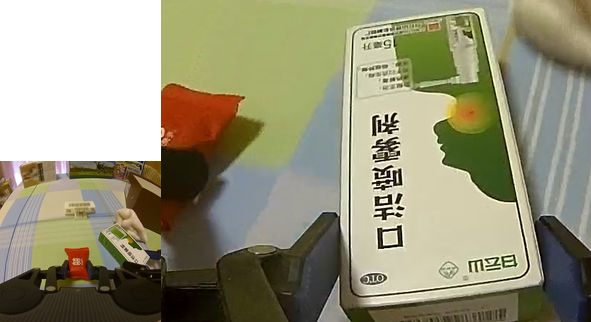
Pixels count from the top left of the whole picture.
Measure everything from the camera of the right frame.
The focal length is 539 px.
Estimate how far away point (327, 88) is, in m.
0.228
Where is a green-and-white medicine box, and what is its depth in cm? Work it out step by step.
Pixel: (441, 149)
Edge pixels: (340, 185), (520, 162)
Span in the image = √((520 − 340)² + (185 − 162)²) = 181 px
True span ≈ 4.9 cm
Distance = focal length × true span ÷ span in the image = 539 × 4.9 ÷ 181 = 14.6 cm
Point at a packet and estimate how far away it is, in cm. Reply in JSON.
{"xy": [183, 120], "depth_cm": 19.3}
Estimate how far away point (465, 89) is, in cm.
16.1
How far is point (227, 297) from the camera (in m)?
0.077
